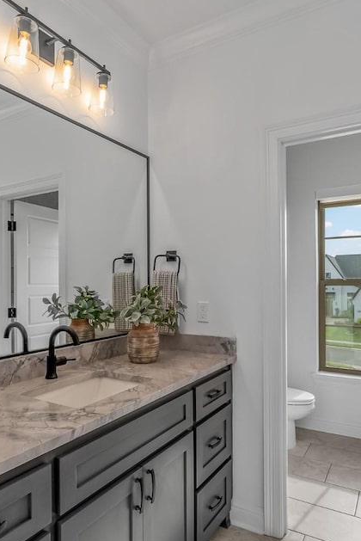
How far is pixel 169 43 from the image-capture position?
2458 millimetres

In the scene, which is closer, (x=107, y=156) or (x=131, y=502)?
(x=131, y=502)

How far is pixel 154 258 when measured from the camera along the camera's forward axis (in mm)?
2517

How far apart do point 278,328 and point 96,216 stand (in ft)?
3.72

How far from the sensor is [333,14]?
80.2 inches

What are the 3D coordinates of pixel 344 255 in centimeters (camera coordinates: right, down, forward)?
(142, -13, 359)

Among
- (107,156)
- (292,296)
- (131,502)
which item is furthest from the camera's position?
(292,296)

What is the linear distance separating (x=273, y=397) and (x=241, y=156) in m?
1.29

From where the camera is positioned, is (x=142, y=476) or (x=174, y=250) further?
(x=174, y=250)

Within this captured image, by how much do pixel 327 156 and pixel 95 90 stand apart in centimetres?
217

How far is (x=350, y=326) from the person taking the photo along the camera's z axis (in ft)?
11.7

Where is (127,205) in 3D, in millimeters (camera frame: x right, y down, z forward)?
(-315, -378, 2415)

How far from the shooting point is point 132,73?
2.45 m

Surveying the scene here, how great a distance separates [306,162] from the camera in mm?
3612

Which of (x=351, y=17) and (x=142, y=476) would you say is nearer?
(x=142, y=476)

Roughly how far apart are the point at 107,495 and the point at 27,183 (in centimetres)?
133

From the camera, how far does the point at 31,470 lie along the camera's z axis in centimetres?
104

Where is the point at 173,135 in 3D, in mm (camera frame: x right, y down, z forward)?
(-47, -809, 2480)

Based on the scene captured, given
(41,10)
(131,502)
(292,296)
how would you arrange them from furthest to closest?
(292,296)
(41,10)
(131,502)

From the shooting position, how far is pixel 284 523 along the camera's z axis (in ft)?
6.94

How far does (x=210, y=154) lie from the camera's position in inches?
92.0

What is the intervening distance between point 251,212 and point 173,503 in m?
1.43

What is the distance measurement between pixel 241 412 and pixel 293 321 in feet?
5.38
